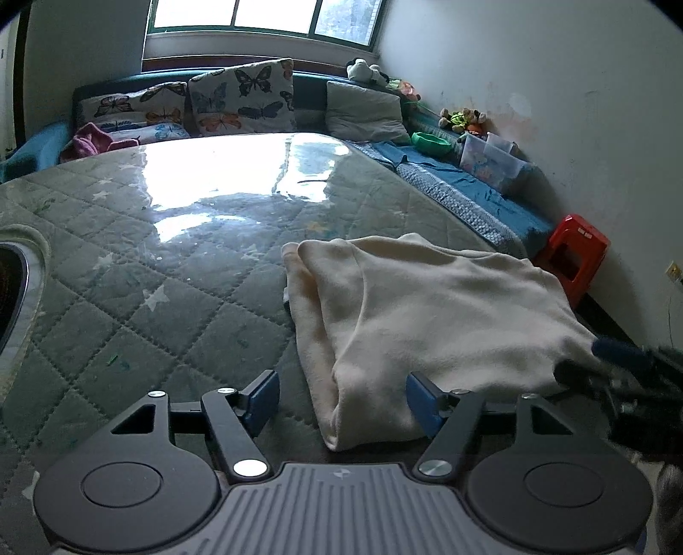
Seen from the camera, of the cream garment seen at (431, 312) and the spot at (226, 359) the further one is the cream garment seen at (431, 312).
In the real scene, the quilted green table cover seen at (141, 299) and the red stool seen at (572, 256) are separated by 176.8 cm, point to point.
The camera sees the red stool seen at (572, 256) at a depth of 132.3 cm.
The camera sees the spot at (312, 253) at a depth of 22.4 cm.
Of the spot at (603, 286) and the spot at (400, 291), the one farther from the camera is the spot at (603, 286).
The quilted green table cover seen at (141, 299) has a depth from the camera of 19.3 cm.
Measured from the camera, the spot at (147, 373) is 15.7 cm away.
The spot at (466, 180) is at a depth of 157.8 cm.
